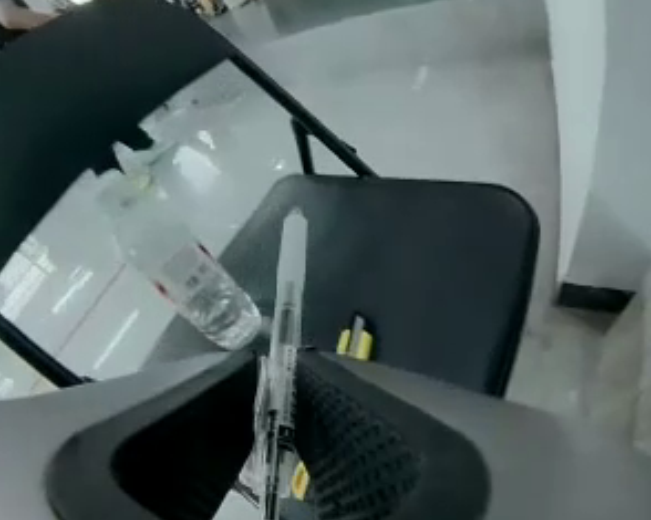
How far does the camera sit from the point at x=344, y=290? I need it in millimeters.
Approx. 366 mm.

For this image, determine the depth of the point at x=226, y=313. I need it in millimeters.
Approx. 328 mm.

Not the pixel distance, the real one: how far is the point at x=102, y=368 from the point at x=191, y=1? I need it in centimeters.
Approx. 449.0 cm.

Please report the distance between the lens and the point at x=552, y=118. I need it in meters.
Approx. 0.858 m.

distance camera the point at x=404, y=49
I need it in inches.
Approx. 51.8 in.

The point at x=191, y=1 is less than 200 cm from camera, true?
No.

